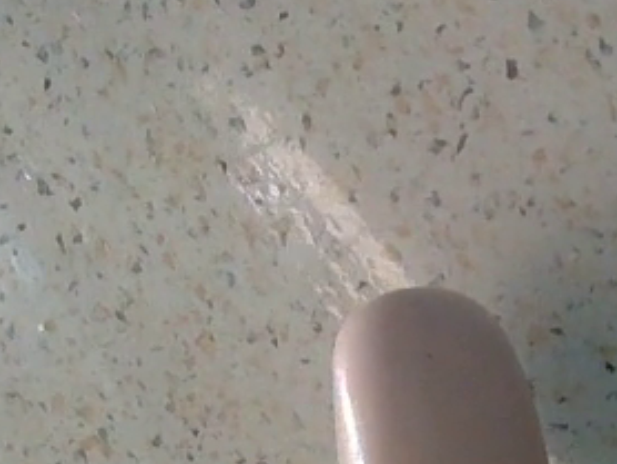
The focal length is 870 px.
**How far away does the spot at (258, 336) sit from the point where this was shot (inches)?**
approx. 6.3 inches

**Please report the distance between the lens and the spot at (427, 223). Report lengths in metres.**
approx. 0.137 metres

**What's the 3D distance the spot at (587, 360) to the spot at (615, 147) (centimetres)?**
approx. 3.2 centimetres

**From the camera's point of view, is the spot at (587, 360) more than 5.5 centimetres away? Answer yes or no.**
yes

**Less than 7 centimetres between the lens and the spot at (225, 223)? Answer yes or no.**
no

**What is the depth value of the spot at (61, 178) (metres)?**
approx. 0.186 metres

